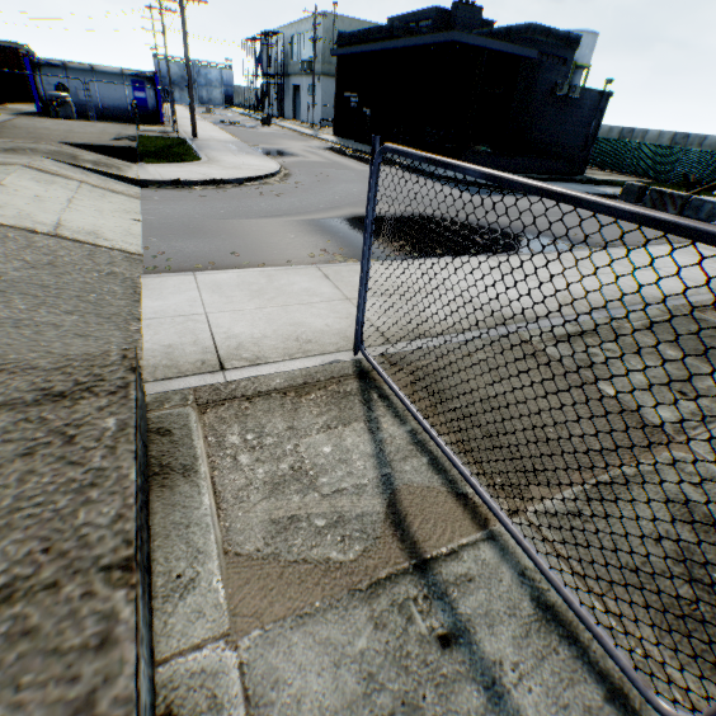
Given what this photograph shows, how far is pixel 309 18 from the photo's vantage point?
1645 inches

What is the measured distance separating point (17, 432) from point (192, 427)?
1.12m

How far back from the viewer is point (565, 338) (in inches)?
213

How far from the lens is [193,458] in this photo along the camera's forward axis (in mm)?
3153

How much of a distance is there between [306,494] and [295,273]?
4.34 metres

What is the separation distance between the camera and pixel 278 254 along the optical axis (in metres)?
7.87

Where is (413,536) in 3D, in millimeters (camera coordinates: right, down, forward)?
(372, 1184, 2729)

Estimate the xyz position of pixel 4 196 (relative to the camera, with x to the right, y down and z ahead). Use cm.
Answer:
(-613, -282, 723)

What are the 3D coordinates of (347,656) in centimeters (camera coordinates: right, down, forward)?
(-5, 152, 213)

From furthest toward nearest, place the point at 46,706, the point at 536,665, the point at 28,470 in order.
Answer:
the point at 28,470
the point at 536,665
the point at 46,706

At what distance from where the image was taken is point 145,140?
19.4 m

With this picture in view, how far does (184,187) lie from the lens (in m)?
12.2

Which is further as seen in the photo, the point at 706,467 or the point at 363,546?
the point at 706,467

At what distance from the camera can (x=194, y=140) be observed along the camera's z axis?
2150 centimetres

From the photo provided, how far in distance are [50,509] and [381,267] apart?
592cm

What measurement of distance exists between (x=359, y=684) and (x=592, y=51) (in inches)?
2487

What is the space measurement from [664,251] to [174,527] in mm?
12456

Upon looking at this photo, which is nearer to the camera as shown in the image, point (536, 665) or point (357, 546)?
point (536, 665)

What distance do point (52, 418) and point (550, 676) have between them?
3.25 meters

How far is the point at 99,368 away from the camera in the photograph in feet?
10.4

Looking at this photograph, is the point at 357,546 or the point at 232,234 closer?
the point at 357,546

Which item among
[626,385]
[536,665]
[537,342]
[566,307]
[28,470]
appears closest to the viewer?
[536,665]

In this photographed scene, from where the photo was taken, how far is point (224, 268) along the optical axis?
7.01 metres
